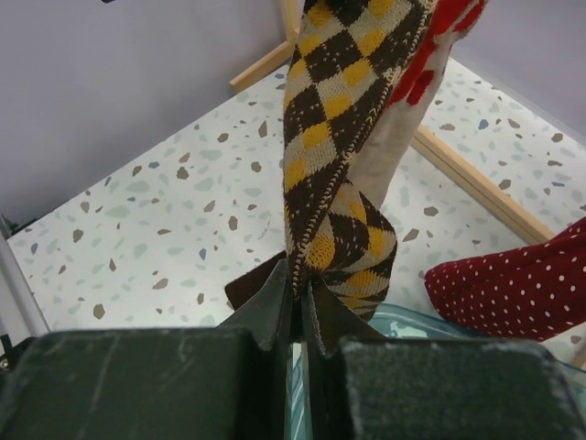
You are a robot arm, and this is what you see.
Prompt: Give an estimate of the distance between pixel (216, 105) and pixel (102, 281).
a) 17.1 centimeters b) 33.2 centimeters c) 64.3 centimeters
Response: b

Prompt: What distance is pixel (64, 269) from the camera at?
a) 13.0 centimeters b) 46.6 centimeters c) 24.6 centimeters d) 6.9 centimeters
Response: b

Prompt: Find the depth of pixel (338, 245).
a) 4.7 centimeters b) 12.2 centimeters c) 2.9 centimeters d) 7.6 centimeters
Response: b

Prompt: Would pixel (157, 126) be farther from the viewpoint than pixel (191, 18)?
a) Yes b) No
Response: a

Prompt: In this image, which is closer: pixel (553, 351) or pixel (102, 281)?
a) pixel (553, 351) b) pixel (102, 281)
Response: a

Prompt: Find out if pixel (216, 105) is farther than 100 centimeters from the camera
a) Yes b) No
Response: b

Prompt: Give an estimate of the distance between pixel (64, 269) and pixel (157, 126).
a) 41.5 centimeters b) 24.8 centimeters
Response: b

